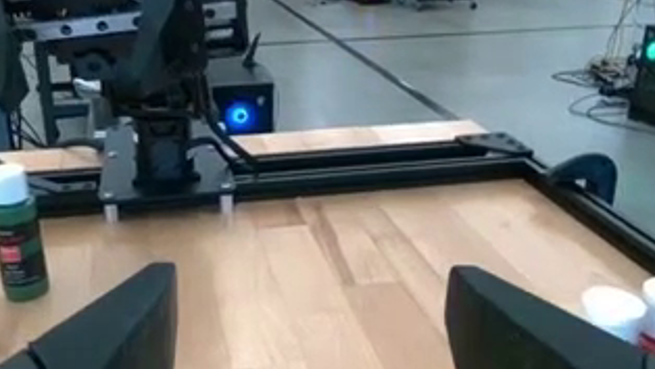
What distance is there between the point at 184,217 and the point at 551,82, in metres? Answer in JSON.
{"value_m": 3.98}

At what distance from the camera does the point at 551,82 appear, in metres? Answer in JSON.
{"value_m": 4.25}

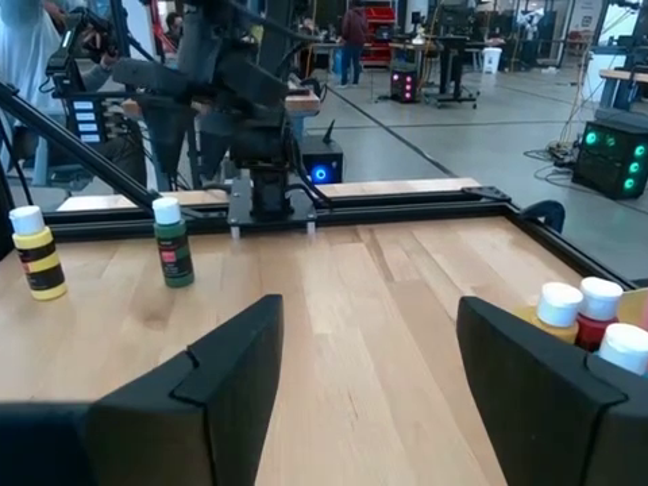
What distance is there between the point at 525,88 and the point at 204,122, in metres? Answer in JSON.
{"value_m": 6.46}

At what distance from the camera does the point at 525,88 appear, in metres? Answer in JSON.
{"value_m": 5.91}

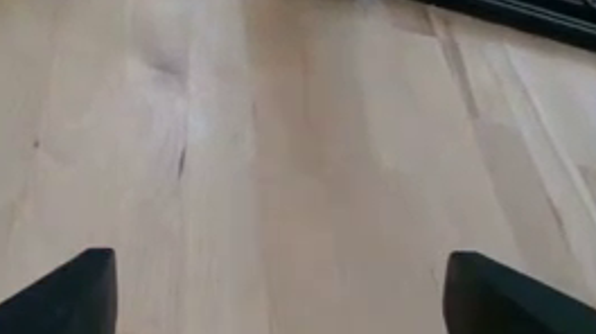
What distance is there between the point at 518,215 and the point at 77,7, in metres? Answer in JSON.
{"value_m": 0.35}

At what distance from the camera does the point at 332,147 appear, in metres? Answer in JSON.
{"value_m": 0.52}

